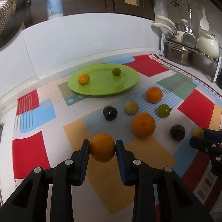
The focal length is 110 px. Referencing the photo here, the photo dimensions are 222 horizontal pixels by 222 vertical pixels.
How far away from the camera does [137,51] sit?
480mm

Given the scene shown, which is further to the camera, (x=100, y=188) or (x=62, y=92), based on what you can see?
(x=62, y=92)

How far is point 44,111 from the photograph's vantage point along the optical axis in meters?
0.23

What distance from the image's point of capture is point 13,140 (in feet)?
0.50

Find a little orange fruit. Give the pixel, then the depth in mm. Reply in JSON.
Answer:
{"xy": [83, 79], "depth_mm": 289}

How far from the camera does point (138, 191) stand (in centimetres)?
4.9

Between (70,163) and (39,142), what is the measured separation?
149mm

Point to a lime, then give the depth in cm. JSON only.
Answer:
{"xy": [116, 71], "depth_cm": 32.6}

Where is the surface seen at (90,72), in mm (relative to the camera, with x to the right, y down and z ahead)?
(-71, -139, 357)

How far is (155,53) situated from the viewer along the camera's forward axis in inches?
22.11

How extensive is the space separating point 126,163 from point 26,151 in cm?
19.3

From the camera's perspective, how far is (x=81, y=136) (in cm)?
17.9

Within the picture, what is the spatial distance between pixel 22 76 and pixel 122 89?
0.34 m

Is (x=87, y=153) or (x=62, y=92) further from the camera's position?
(x=62, y=92)

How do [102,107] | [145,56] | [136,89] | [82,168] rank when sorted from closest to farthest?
[82,168]
[102,107]
[136,89]
[145,56]

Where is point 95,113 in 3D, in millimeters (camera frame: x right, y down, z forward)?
(-33, 6, 221)

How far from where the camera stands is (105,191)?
0.366 feet

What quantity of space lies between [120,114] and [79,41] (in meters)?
0.31

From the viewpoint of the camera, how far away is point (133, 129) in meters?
0.16
